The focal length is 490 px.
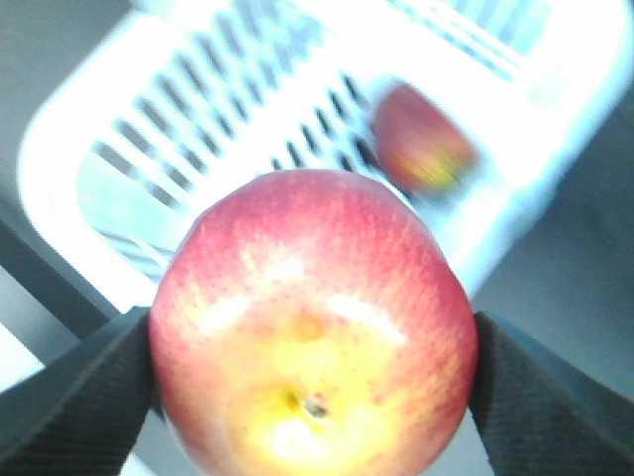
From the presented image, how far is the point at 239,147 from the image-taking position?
34.1cm

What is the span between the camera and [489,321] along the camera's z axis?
0.111 metres

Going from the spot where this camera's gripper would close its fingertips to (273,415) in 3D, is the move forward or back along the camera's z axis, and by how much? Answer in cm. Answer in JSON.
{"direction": "back", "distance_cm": 2.2}

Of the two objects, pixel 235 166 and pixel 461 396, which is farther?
pixel 235 166

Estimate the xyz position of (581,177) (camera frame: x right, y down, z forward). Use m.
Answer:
(0.198, -0.033, 0.377)

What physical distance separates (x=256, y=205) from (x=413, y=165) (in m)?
0.224

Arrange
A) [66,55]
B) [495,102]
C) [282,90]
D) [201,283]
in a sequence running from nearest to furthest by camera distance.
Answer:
[201,283] < [495,102] < [282,90] < [66,55]

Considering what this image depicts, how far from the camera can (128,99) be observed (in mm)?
241

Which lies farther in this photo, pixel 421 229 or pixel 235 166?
pixel 235 166

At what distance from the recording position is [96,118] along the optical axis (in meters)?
0.235

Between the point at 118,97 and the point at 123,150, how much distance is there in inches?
1.20

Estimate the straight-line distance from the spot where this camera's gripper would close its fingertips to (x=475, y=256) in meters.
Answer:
0.159

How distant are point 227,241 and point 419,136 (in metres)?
0.238

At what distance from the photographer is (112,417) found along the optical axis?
0.096m

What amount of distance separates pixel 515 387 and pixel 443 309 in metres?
0.020

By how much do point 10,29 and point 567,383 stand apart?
1.589ft

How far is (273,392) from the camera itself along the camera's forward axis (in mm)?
97

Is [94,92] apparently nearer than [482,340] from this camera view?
No

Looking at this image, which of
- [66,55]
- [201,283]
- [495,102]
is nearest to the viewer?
[201,283]

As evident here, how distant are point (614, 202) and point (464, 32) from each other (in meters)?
0.170

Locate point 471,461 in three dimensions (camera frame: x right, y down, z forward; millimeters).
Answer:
(99, 160, 329)

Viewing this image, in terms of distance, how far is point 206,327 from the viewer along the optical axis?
0.313ft

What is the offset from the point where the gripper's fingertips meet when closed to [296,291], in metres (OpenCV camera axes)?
(-0.005, -0.016, -0.026)

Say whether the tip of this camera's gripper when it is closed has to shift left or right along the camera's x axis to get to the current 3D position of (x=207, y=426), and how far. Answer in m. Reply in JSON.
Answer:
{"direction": "left", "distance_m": 0.023}

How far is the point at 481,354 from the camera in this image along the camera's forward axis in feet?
0.369

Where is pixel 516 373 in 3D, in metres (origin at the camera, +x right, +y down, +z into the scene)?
(0.038, 0.030, 0.097)

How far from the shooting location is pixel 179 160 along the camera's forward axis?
29.7cm
